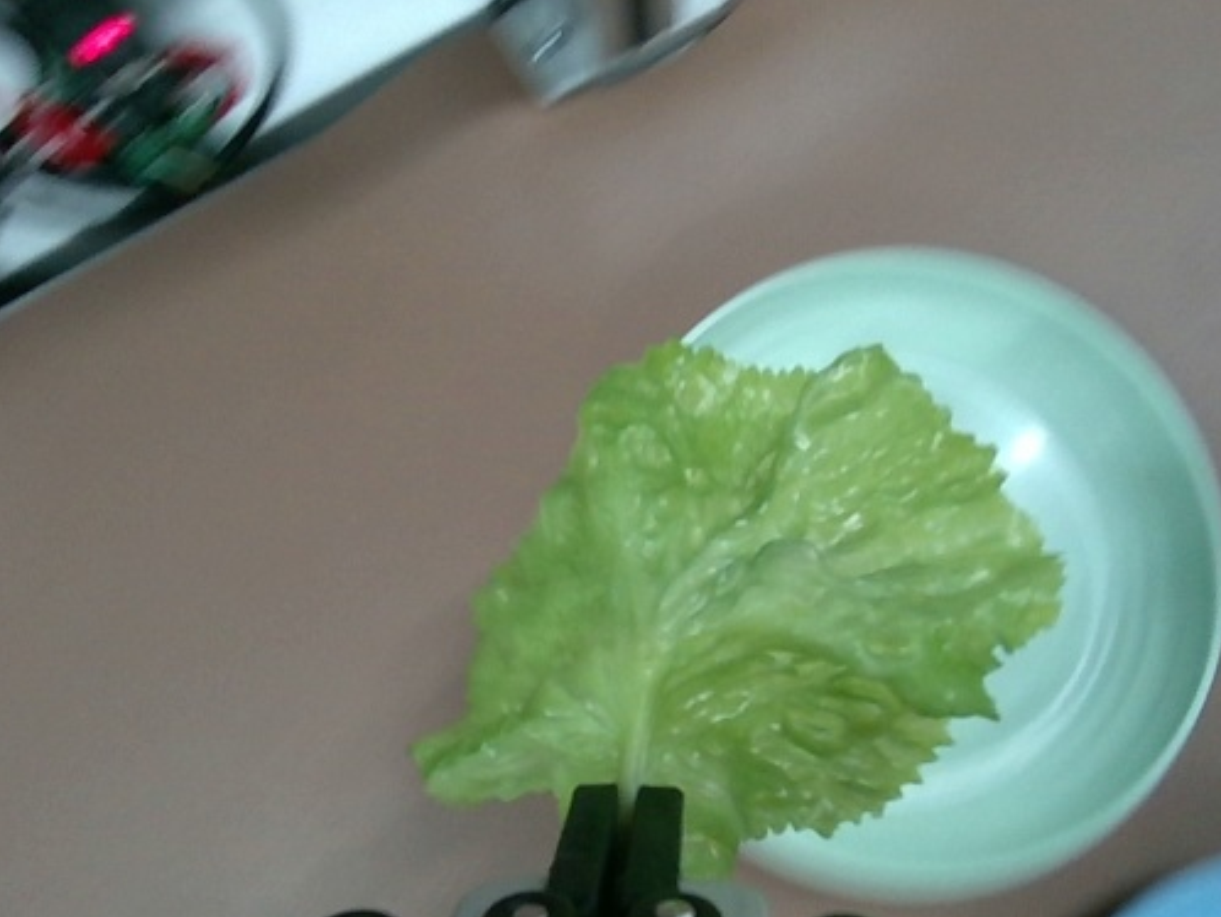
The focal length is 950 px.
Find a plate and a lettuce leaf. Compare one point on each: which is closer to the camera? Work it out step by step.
Plate: pixel (1104, 459), depth: about 31.4 cm
Lettuce leaf: pixel (778, 574), depth: about 16.3 cm
Depths: 16.3 < 31.4
Closer: lettuce leaf
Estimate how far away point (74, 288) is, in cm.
34.0
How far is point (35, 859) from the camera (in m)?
0.30
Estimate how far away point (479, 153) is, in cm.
34.9
